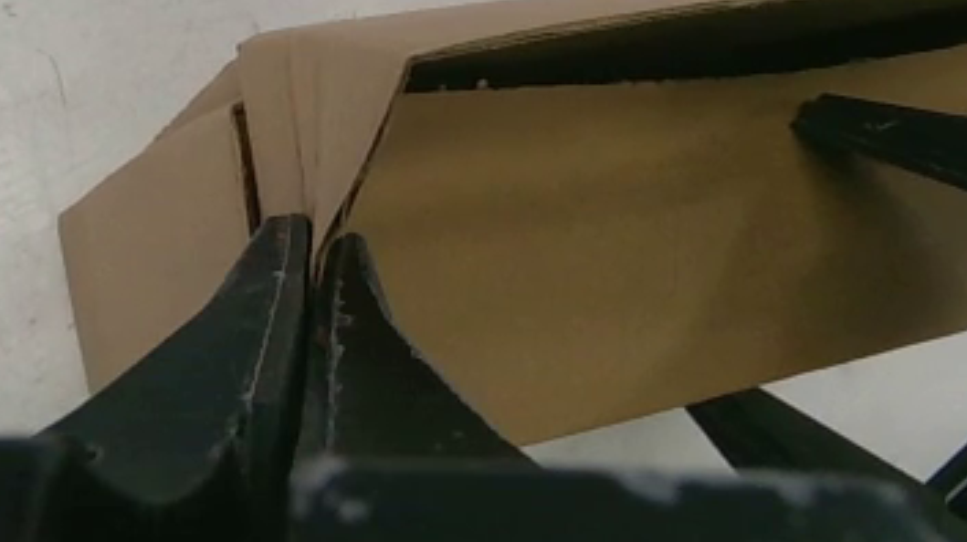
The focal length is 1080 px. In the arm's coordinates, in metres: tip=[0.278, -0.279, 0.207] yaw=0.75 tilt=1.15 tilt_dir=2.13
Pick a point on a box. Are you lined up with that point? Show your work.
Box: at (604, 225)
Spot straight below the gripper: (127, 308)
Offset right in the picture ≈ 0.059 m
Offset up in the picture ≈ 0.009 m
Picture right, in the arm's axes = (cos(yaw), sin(yaw)) = (cos(0.75), sin(0.75)) = (0.732, 0.682)
Picture up, in the arm's axes = (-sin(yaw), cos(yaw)) = (-0.682, 0.732)
Move = offset right · picture right + offset up · picture up = 0.059 · (0.732, 0.682) + 0.009 · (-0.682, 0.732) = (0.037, 0.047) m
Target = tip + move = (0.278, -0.279) + (0.037, 0.047) = (0.315, -0.232) m
Distance to move = √(0.037² + 0.047²) = 0.060 m
Lined up (within 0.02 m)? 0.060 ≥ 0.02, so no
